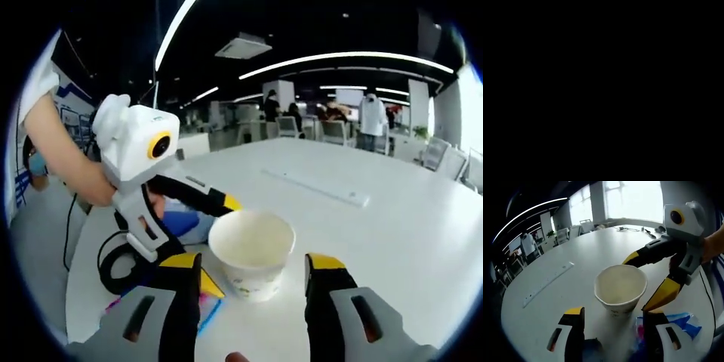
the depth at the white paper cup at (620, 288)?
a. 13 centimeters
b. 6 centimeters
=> a
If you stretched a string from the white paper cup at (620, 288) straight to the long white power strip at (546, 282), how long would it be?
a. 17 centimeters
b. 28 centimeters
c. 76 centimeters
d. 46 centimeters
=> b
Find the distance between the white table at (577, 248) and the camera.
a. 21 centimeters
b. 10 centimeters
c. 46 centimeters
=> c
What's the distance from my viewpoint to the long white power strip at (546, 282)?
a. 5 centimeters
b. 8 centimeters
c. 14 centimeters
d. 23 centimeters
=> d
